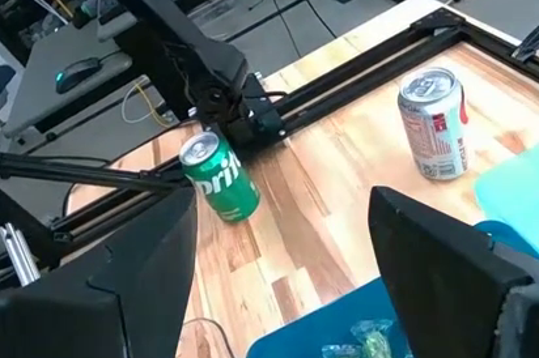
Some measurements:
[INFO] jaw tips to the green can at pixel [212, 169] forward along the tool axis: 36.8cm
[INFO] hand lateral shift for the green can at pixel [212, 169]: Left by 5.5cm
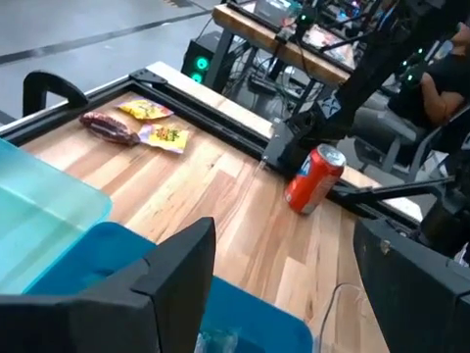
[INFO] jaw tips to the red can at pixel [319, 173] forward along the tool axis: 40.4cm
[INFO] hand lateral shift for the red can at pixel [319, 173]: Right by 8.8cm
